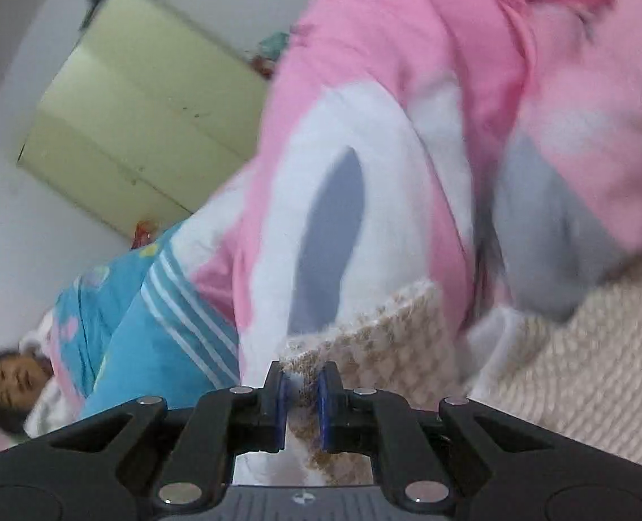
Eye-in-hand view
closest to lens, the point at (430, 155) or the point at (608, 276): The point at (608, 276).
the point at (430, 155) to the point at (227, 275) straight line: 11.7 inches.
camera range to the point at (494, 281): 14.7 inches.
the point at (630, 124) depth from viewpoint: 10.9 inches.
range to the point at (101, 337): 34.7 inches.
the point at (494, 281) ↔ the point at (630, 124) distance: 7.7 inches.
